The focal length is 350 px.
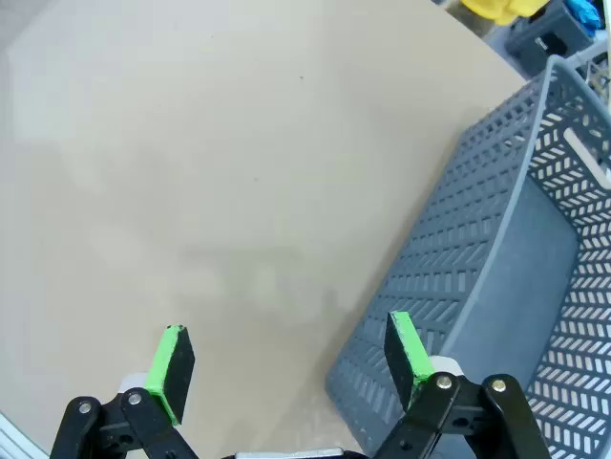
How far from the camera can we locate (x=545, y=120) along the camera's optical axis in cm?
24.0

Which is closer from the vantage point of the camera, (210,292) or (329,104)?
(210,292)

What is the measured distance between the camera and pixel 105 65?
239 mm

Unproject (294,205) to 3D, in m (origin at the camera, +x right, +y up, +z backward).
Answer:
(-0.008, 0.025, -0.259)

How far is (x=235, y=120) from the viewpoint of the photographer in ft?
0.84

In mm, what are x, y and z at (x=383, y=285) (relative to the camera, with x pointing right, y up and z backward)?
(60, -36, -260)

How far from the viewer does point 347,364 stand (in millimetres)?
227

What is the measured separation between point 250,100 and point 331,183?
9.3cm

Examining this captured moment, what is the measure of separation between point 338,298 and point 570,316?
25.3 cm

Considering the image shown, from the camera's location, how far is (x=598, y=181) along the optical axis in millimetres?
245

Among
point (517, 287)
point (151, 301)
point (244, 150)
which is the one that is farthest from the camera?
point (517, 287)

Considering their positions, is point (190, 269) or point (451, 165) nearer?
point (190, 269)

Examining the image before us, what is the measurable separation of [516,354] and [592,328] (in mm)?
84

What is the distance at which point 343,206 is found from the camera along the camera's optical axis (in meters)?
0.27

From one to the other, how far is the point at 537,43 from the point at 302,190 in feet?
6.37

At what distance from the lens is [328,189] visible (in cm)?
26.5

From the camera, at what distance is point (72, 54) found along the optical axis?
23.3 centimetres

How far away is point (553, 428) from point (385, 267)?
0.728ft

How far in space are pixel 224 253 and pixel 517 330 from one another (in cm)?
27.9

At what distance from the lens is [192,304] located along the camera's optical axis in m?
0.24

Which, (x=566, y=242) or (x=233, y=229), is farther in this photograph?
(x=566, y=242)

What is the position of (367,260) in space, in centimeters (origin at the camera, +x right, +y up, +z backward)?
(4.8, -1.7, -26.5)

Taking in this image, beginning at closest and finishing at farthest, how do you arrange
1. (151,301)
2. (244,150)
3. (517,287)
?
(151,301) < (244,150) < (517,287)
